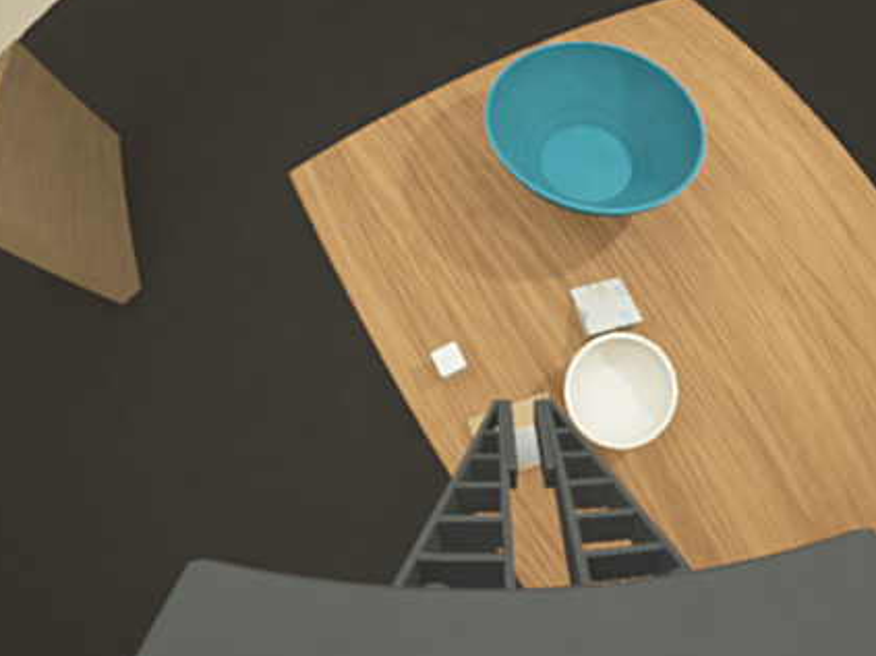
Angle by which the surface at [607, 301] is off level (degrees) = 27
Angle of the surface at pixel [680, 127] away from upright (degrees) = 27
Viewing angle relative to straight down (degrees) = 16
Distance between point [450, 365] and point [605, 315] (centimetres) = 13.2
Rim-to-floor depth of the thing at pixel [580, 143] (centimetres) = 7.4
